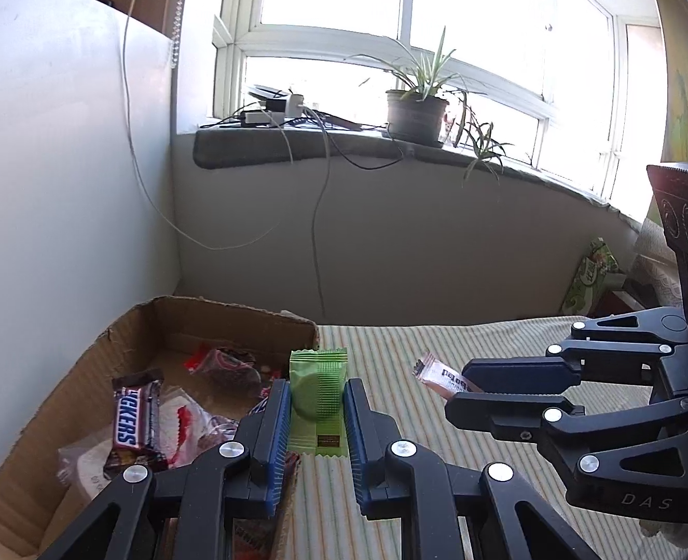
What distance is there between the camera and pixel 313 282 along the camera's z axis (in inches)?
27.48

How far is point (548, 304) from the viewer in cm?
91.5

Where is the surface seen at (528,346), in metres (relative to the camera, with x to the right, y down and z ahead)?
(0.244, 0.080, 0.361)

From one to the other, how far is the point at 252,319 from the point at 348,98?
4.143ft

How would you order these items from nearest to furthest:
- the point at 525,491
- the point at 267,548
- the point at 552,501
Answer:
the point at 525,491 → the point at 267,548 → the point at 552,501

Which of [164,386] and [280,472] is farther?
[164,386]

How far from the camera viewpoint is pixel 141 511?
0.151ft

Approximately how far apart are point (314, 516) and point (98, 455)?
14.3cm

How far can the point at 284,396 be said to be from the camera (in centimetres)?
10.5

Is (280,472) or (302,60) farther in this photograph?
(302,60)

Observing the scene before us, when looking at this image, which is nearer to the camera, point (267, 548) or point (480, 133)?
point (267, 548)

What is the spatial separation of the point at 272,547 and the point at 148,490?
12.4 centimetres

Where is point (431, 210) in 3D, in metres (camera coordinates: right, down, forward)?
(0.192, -0.154, 0.671)

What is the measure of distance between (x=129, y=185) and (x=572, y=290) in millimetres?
1228

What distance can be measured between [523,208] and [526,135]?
1.099 metres

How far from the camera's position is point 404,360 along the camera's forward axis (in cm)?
31.6

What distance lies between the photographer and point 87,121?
0.751 ft

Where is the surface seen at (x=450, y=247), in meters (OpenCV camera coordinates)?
(0.252, -0.080, 0.724)

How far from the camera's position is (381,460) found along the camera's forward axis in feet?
0.241

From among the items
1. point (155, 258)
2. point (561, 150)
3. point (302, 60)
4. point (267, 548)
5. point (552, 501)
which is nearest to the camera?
point (267, 548)

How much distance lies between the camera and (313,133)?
0.559 m

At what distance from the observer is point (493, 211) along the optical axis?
0.706m

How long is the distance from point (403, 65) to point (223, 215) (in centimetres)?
111.2
